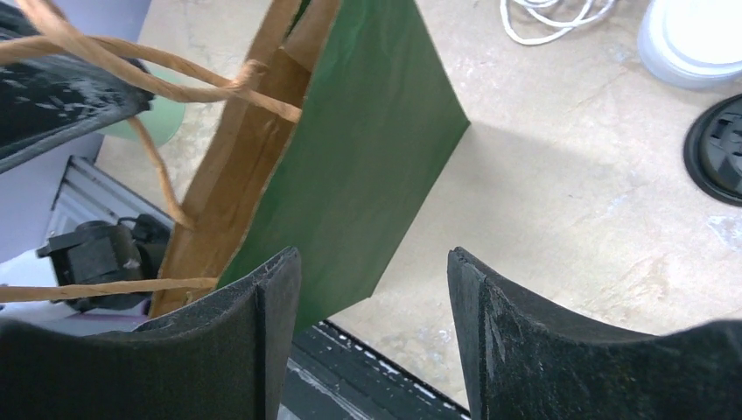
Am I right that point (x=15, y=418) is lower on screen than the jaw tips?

Yes.

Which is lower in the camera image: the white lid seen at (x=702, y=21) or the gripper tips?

The gripper tips.

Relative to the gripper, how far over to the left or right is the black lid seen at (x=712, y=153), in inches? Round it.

Right 10 inches.

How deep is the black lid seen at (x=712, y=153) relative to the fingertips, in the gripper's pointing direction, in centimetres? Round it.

14 centimetres.

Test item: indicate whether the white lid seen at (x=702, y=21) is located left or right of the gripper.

Right.

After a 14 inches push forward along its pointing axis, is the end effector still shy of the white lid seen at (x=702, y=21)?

No.

